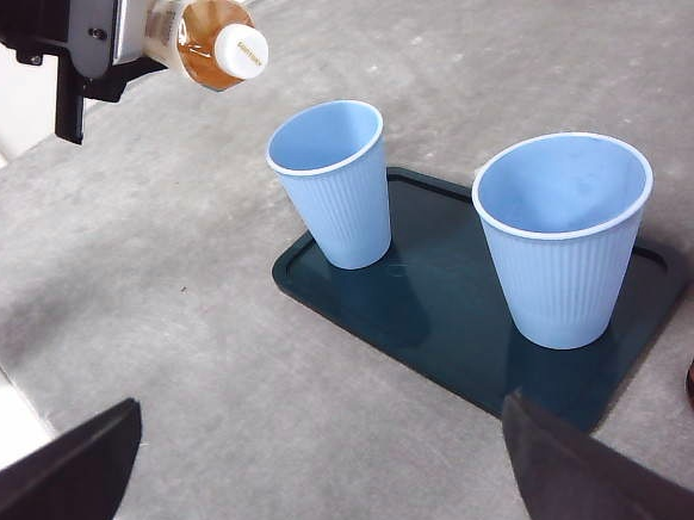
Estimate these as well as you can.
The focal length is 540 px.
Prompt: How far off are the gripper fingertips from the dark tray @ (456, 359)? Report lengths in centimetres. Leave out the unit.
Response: 24.1

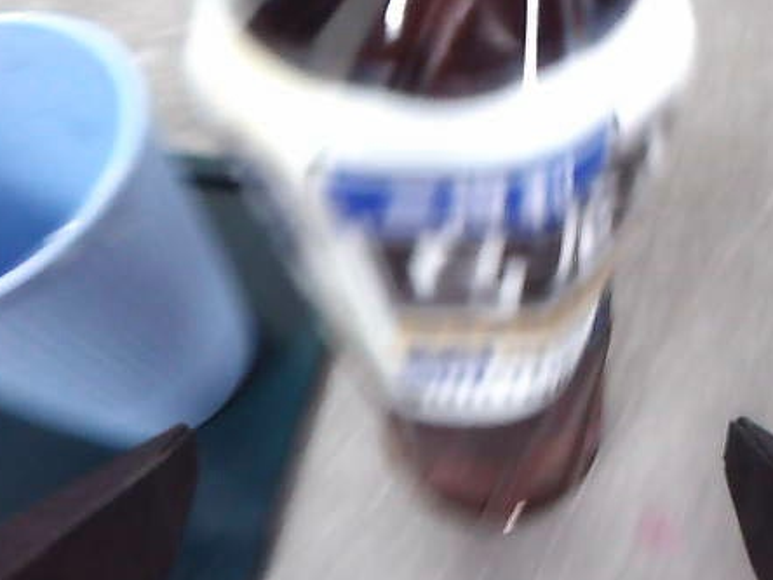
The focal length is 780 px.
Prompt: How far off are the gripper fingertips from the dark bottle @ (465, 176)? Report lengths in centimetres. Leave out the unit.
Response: 5.6

